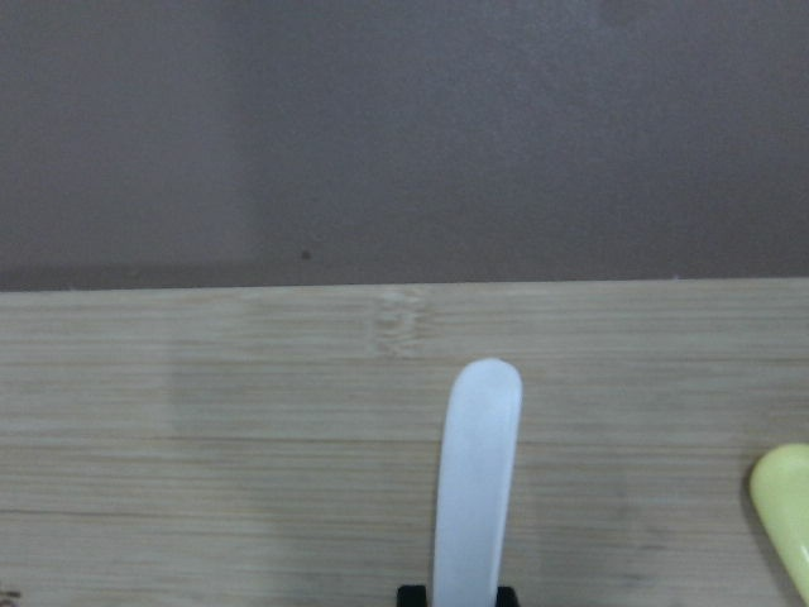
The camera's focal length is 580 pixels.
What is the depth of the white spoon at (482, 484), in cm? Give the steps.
Real size ≈ 1.7 cm
Edges: (439, 479), (508, 488)
Apparent size = √((508 - 439)² + (488 - 479)²) = 70 px
Distance = focal length × real size / apparent size = 580 × 1.7 / 70 = 14.1 cm
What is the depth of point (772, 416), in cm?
13.9
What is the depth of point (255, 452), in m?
0.153
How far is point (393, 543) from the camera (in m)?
0.149
